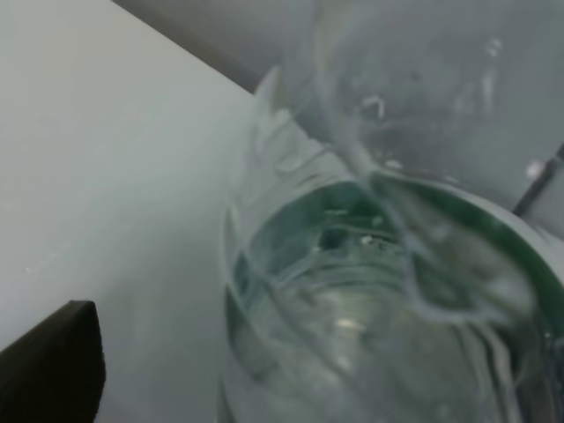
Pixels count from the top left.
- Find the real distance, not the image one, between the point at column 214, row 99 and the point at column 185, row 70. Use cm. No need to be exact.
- About 3 cm.
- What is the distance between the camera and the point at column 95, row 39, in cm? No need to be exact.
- About 29 cm.
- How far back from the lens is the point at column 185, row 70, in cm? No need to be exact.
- About 28 cm.
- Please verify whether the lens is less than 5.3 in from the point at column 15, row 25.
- No.
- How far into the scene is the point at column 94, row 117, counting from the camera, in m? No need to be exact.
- About 0.26 m.
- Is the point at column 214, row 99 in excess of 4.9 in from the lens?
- Yes.
